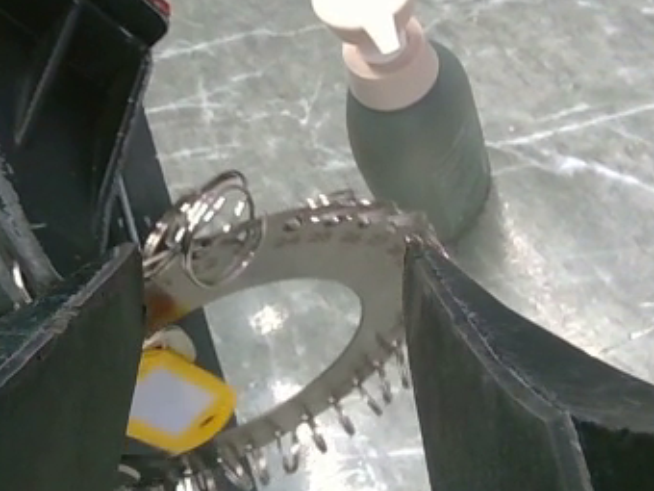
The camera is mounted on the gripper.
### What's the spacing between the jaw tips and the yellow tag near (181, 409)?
5.5 cm

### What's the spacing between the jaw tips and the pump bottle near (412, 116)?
24.6 cm

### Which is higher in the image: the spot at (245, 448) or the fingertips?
the fingertips

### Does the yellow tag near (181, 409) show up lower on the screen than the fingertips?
yes

